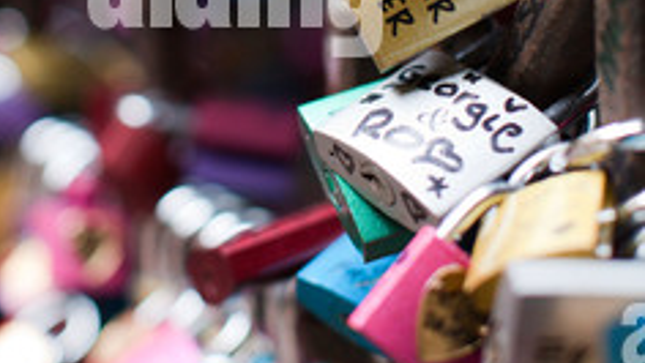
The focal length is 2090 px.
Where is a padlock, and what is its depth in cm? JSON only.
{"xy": [430, 137], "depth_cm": 39.0}
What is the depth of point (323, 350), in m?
0.500
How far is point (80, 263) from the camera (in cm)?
64.6
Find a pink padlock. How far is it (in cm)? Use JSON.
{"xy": [411, 301], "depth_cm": 36.8}
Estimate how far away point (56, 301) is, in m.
0.679
